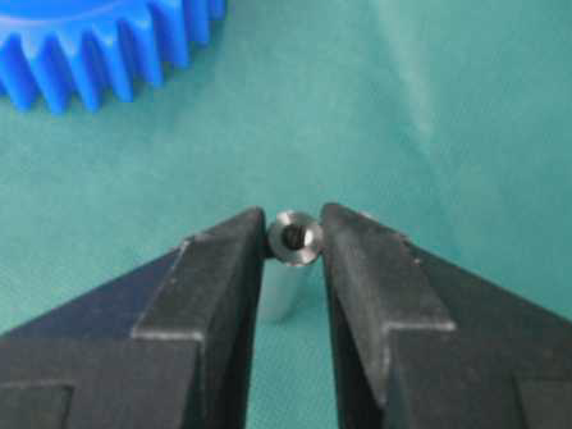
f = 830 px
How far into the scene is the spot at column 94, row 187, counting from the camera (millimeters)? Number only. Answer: 197
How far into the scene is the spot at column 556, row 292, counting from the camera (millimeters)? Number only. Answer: 193
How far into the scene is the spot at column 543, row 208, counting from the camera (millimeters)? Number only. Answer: 202
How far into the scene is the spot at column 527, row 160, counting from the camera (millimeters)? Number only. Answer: 207
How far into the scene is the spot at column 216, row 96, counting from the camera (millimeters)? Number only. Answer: 211
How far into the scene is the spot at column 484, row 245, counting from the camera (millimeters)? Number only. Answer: 197
